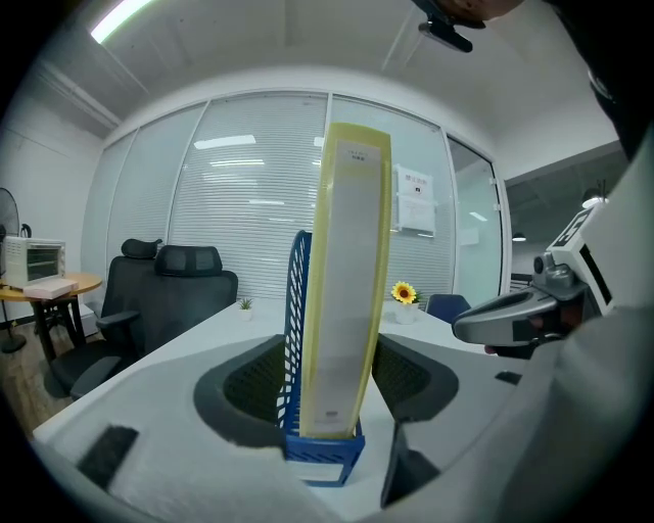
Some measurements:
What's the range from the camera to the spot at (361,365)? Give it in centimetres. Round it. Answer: 7 centimetres.
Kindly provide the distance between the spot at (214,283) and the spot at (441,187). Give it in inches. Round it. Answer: 69 inches.
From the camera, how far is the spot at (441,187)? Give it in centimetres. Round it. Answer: 103 centimetres.
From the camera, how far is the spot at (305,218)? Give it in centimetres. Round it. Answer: 91 centimetres.
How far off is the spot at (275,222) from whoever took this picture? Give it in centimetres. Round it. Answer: 89 centimetres.
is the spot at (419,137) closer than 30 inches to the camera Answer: Nope.
